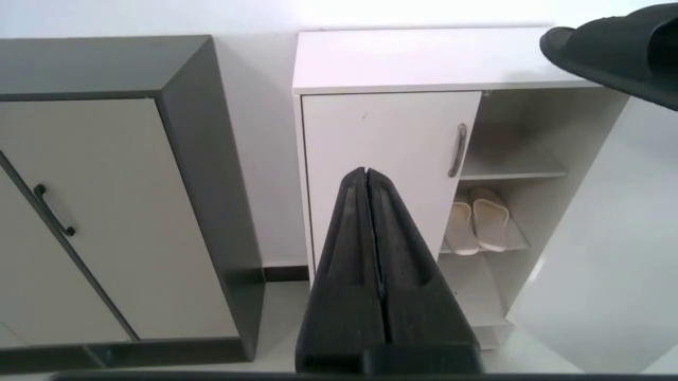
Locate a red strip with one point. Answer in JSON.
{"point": null}

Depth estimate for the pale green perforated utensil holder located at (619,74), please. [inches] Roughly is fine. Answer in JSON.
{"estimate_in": null}

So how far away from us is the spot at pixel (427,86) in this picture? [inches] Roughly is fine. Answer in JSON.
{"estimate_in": 18}

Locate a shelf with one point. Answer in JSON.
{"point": [519, 167]}

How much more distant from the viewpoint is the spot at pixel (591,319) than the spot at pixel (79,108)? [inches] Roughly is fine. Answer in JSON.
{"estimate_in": 9}

